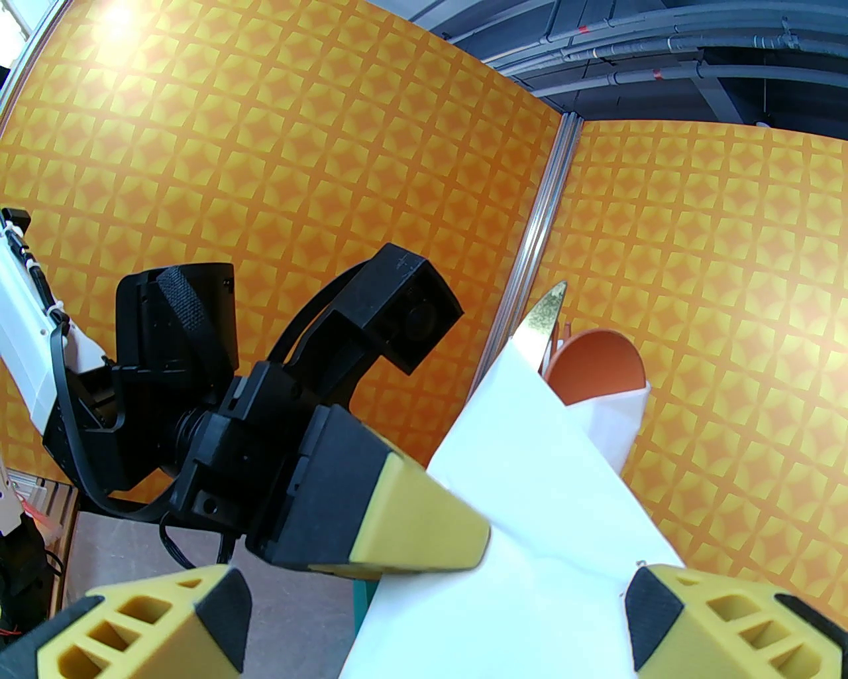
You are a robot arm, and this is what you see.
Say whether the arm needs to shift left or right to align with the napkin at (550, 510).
Right, that's it.
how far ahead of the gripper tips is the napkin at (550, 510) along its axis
35 mm along the approach axis.
